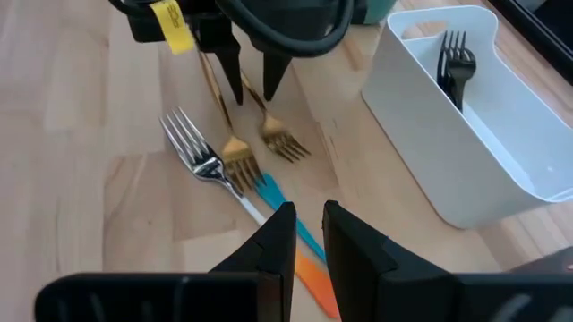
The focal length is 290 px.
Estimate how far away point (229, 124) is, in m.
0.27
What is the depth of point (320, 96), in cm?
30.4
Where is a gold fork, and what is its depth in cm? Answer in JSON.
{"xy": [279, 139], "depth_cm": 26.7}
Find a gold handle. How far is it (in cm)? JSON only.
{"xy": [208, 70], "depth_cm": 29.4}
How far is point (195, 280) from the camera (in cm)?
3.5
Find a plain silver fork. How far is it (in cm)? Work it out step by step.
Pixel: (200, 157)
Endpoints: (200, 179), (222, 162)
Apparent size = √((222 − 200)² + (179 − 162)²) = 28 px
True size ≈ 2.3 cm
Depth = focal length × true size / apparent size = 290 × 2.3 / 28 = 23.8 cm
